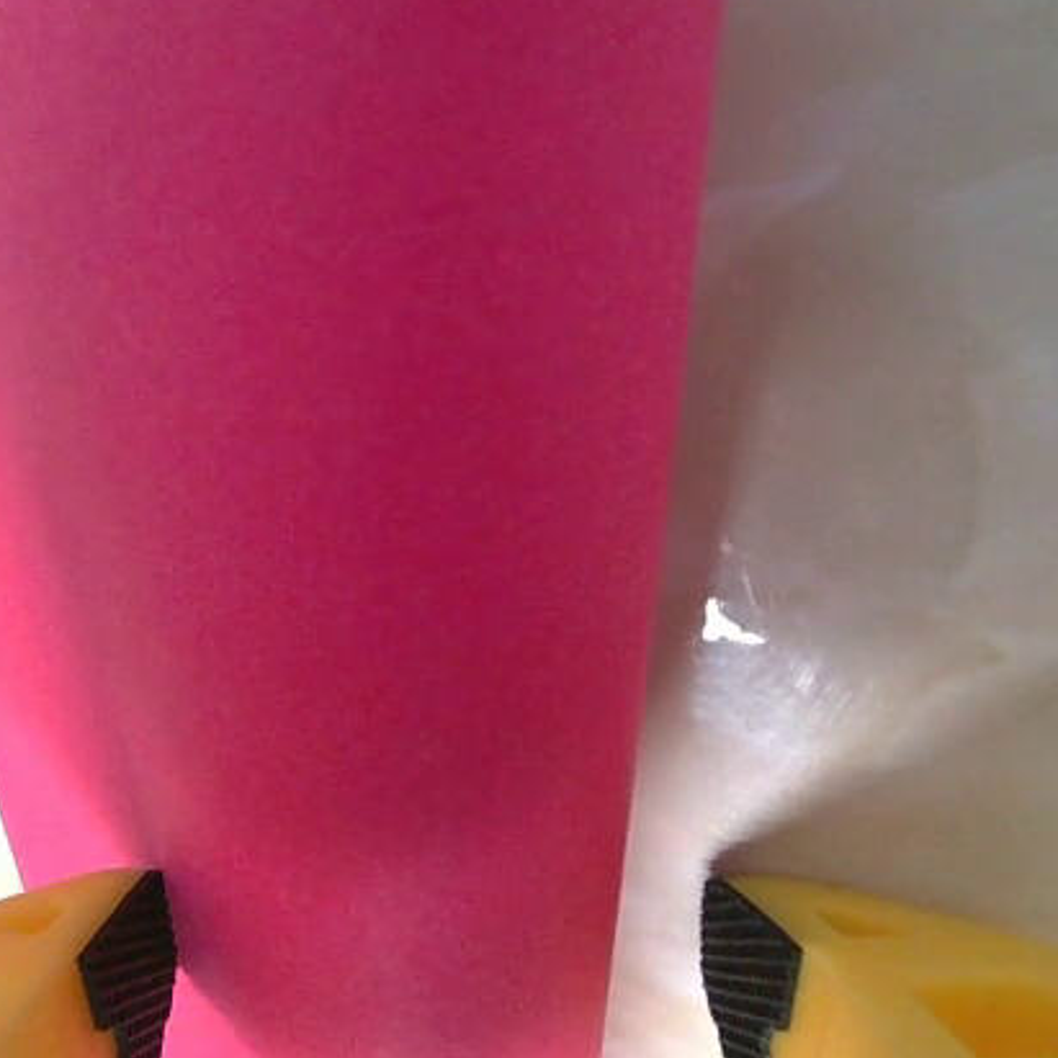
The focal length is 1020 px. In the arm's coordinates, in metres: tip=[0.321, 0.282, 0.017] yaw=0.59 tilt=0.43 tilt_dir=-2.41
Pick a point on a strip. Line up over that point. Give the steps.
Strip: at (261, 420)
Spot straight below the gripper: (447, 916)
Error right in the image ≈ -0.016 m
Error up in the image ≈ 0.047 m
Image right, in the arm's axes = (cos(yaw), sin(yaw)) = (cos(0.59), sin(0.59)) = (0.831, 0.556)
Image up, in the arm's axes = (-sin(yaw), cos(yaw)) = (-0.556, 0.831)
Move = error right × image right + error up × image up = -0.016 × (0.831, 0.556) + 0.047 × (-0.556, 0.831) = (-0.039, 0.030) m
Target = tip + move = (0.321, 0.282) + (-0.039, 0.030) = (0.282, 0.312) m
Length of the move = √((-0.039)² + 0.030²) = 0.049 m
Lined up to begin with (within 0.02 m)? 0.049 ≥ 0.02, so no
